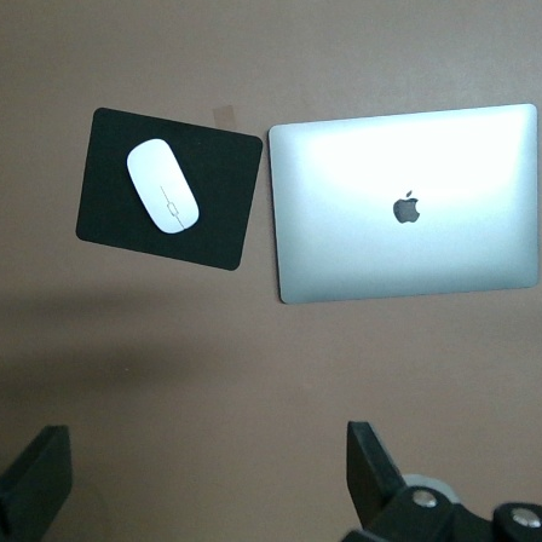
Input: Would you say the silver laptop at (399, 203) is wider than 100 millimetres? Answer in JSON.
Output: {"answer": true}
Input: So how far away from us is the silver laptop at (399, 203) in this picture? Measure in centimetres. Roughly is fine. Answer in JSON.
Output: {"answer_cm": 54}
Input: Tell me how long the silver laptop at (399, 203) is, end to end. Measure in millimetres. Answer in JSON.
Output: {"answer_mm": 299}
